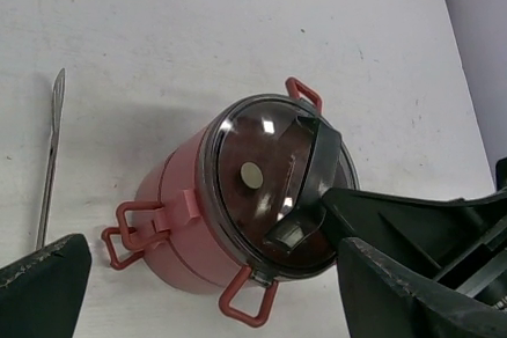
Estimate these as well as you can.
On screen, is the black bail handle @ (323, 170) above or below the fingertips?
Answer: Above.
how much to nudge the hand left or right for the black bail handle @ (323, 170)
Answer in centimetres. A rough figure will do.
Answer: Right: 7 cm.
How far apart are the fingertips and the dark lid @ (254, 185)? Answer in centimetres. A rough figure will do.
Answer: 19 cm.
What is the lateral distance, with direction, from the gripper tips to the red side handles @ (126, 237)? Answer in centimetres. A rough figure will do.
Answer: Left: 7 cm.
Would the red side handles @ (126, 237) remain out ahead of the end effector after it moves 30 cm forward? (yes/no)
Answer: No.
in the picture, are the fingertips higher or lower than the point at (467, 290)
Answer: Higher.
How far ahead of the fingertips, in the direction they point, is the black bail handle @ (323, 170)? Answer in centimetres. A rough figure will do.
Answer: 13 cm.
